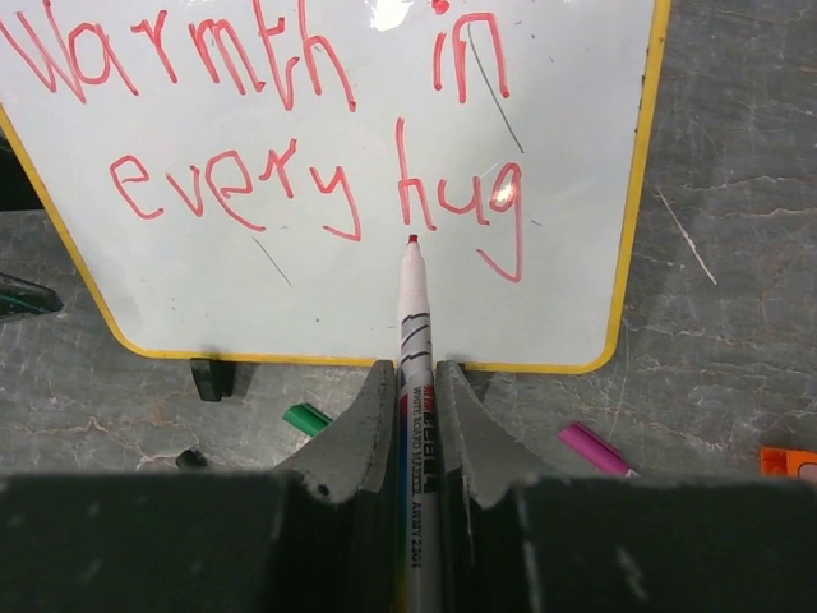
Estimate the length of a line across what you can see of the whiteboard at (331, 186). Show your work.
Actual size: about 29.6 cm
Opposite edges: (36, 186), (640, 186)
Size in the image = 640 - 36 = 604 px
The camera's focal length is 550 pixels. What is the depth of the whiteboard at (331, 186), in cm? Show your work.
Distance = focal length * actual size / size in the image = 550 * 29.6 / 604 = 27.0 cm
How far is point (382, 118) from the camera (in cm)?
23.5
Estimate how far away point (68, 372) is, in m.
0.377
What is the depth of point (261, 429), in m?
0.348
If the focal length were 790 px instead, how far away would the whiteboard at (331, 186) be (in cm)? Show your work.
Distance = focal length * actual size / size in the image = 790 * 29.6 / 604 = 38.7 cm
